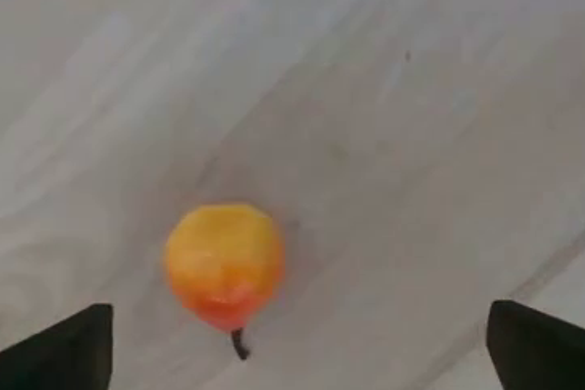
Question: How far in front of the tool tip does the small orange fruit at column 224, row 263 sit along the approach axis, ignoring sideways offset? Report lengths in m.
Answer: 0.021 metres.

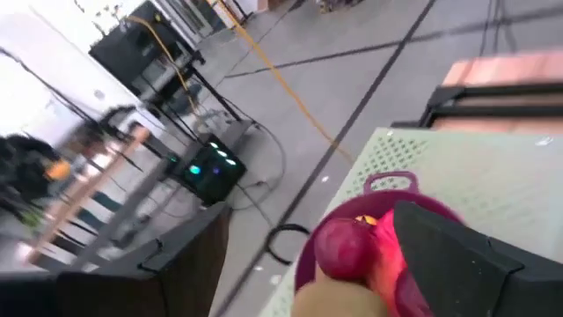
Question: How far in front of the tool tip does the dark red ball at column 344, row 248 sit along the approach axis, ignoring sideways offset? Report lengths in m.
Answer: 0.077 metres.

